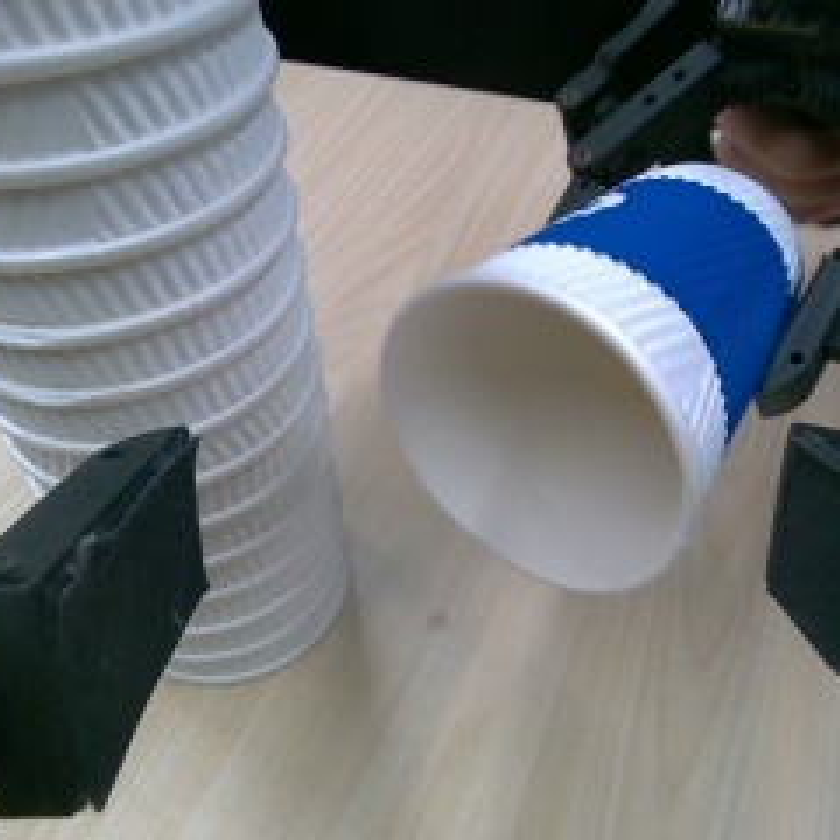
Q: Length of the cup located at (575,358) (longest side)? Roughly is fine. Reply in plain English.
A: I'd put the cup located at (575,358) at 4 inches.
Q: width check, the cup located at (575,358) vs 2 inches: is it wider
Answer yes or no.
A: yes
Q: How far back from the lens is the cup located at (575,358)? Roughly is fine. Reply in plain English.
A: About 6 inches.
